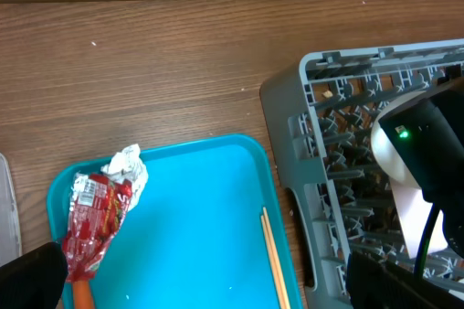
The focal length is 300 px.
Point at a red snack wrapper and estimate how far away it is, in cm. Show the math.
Position in the image: (101, 197)
Edges: (85, 279), (105, 177)
Apparent size = sqrt((105 - 85)^2 + (279 - 177)^2) = 104 px
Real size ≈ 12.3 cm
Depth = focal length * real size / apparent size = 300 * 12.3 / 104 = 35.5 cm
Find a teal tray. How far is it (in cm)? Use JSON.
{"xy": [184, 268], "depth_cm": 40.6}
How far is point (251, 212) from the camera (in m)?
0.44
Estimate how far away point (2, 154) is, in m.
0.37
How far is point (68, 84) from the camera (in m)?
0.40
